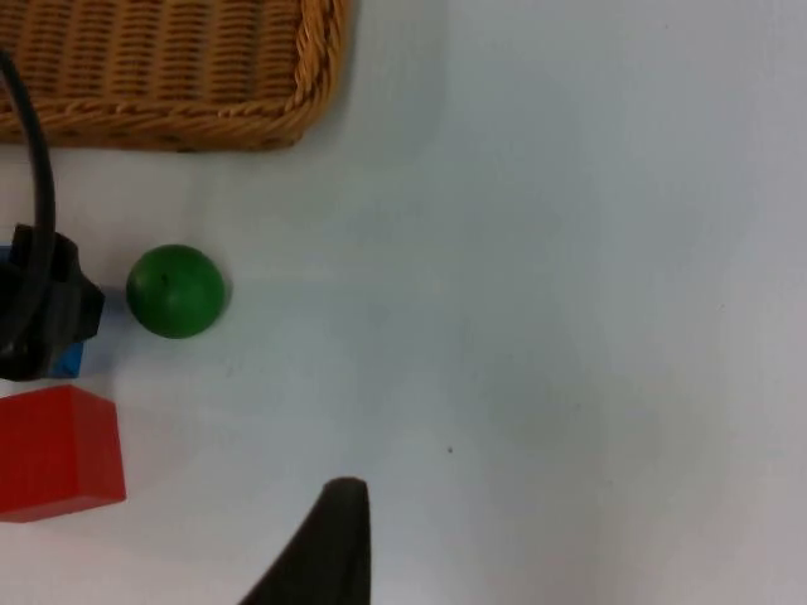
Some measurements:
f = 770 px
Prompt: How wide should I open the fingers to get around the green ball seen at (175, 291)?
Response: approx. 4 cm

